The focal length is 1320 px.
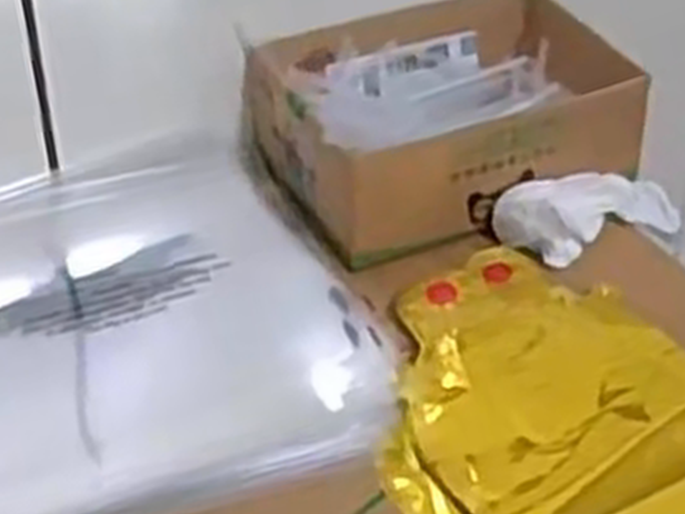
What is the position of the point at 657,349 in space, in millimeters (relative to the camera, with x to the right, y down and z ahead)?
(146, 43, 609)

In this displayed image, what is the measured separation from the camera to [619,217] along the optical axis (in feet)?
2.28

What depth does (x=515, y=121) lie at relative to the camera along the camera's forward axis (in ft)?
2.19

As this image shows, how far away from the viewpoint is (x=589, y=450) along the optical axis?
55.7 centimetres

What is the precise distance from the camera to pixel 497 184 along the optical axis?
2.236 ft

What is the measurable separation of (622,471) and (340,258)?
20.3 cm

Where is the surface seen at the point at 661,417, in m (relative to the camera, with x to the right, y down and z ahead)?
(0.138, 0.069, 0.572)

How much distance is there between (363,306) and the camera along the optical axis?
0.63 metres

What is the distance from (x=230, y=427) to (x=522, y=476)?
0.903 feet

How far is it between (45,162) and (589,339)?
1.000 ft

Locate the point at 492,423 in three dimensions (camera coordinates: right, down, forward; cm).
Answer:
(6.5, 7.2, 58.0)

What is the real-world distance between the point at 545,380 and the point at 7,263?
0.30 metres

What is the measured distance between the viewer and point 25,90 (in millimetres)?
701

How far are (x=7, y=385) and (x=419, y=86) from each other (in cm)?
28.8

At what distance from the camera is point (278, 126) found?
70.7 cm

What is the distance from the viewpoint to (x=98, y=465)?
0.78m

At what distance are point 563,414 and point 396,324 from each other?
9.5cm

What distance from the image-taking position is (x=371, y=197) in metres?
0.65
